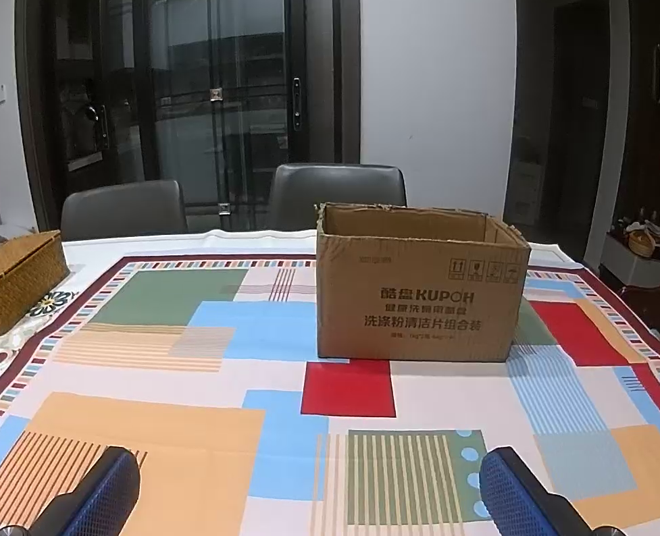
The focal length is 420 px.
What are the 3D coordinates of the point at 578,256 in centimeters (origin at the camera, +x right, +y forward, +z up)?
(189.0, 277.0, 15.6)

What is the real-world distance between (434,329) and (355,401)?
0.121 m

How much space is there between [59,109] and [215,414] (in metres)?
2.091

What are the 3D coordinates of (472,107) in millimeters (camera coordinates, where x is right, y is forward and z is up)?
(540, 1442, 625)

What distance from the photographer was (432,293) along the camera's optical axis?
436 millimetres

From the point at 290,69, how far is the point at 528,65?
2825 mm

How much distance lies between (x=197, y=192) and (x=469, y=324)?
1.577 meters

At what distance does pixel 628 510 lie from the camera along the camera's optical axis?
0.259 metres

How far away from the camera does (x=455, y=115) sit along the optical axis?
57.54 inches

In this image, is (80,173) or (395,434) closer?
(395,434)

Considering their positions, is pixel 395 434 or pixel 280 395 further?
pixel 280 395

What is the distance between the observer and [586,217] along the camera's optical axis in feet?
8.773

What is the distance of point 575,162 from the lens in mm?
2852

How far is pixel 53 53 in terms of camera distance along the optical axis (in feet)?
5.110

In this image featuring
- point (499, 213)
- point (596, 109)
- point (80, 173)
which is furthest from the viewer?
point (596, 109)

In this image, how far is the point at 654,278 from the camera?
6.375ft

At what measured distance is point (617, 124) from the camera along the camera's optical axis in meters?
2.145

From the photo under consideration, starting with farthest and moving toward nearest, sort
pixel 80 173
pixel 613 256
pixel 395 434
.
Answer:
pixel 613 256 → pixel 80 173 → pixel 395 434

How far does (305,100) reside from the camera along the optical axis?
158.0 centimetres

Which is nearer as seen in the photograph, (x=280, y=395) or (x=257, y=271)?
(x=280, y=395)

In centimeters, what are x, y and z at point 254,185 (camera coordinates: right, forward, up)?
(-32.1, 175.5, 35.9)

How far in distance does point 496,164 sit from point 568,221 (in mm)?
1944

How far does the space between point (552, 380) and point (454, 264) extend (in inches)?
7.70
